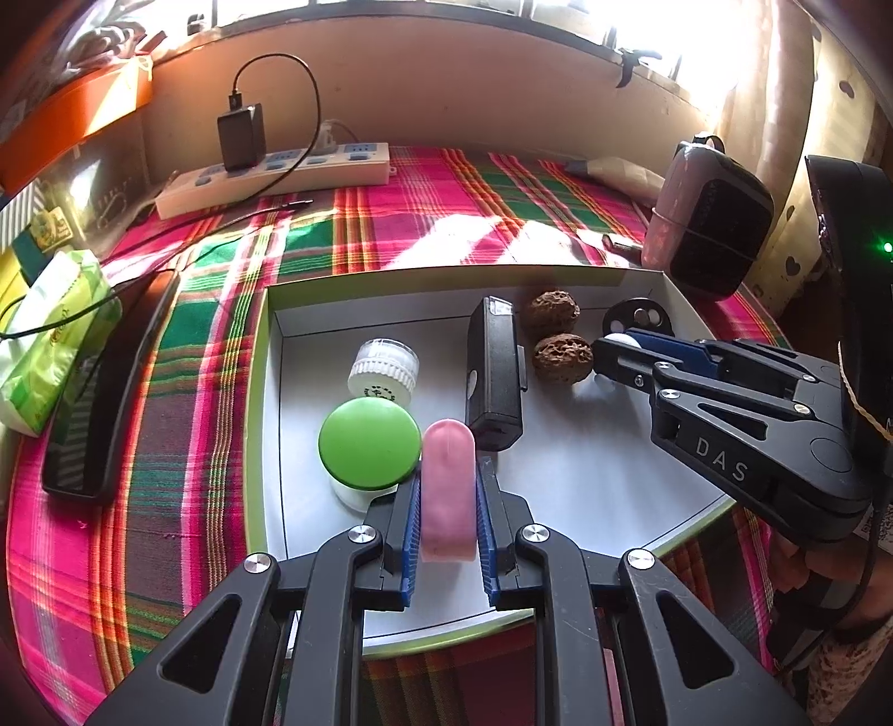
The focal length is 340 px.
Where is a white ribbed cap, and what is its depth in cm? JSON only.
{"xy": [383, 366], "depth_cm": 12.8}
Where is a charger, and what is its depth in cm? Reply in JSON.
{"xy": [242, 138], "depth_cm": 22.5}
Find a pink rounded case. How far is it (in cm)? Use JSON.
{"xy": [447, 492], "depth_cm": 10.3}
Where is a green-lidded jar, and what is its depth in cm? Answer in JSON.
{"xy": [368, 440], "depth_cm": 10.5}
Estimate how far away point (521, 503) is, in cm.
9.3
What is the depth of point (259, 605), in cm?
5.0
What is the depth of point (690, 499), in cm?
13.7
